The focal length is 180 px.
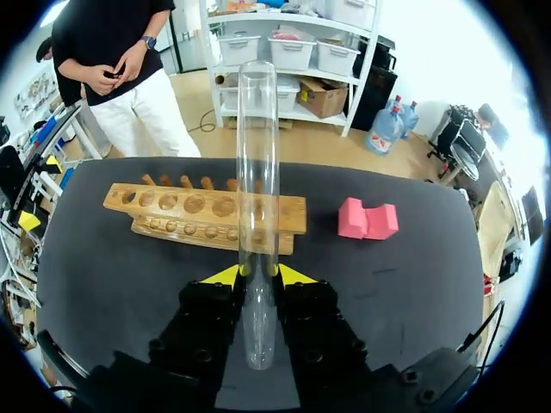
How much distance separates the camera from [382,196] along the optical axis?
0.274 m

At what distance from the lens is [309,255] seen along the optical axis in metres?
0.226

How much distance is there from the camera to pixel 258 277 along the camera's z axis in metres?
0.092

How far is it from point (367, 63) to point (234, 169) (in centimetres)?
132.4

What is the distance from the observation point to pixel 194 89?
2045 mm

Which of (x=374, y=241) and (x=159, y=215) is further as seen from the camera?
(x=374, y=241)

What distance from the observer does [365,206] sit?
264 millimetres

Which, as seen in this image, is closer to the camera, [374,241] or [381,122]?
[374,241]

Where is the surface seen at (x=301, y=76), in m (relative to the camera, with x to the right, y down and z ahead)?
(0.308, -1.033, 1.230)

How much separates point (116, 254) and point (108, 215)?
8.6cm

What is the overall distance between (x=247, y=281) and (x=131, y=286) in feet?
0.731

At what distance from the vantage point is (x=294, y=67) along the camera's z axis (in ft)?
3.227

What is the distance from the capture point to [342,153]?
4.557 feet

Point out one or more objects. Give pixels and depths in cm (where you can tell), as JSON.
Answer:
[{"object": "drilled wooden rack", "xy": [172, 207], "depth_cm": 16.4}, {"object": "clear glass test tube", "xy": [257, 155]}]

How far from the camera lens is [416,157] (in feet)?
4.718

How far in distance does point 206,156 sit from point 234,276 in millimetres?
1441

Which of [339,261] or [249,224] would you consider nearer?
[249,224]

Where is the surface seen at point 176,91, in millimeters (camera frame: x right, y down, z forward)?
(-1268, -1580, 2067)
